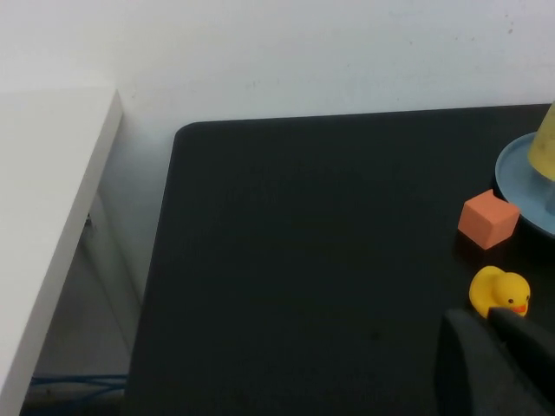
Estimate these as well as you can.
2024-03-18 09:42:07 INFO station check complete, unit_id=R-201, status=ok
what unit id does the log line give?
the unit id in the log is R-201.
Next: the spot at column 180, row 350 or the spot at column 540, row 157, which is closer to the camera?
The spot at column 180, row 350.
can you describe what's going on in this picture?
a black tabletop stands against a pale wall, with a few small things gathered on its right side, including a yellow rubber duck, an orange block and a blue plate with something yellow on it. a white surface runs along the left edge, with some blue cables low down beside it. dark gripper fingers poke in at the bottom right.
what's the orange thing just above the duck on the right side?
an orange block
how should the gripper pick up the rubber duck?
grip it gently around the body, since it could be soft and might squash or slip if squeezed too hard.
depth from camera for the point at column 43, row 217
521 millimeters.
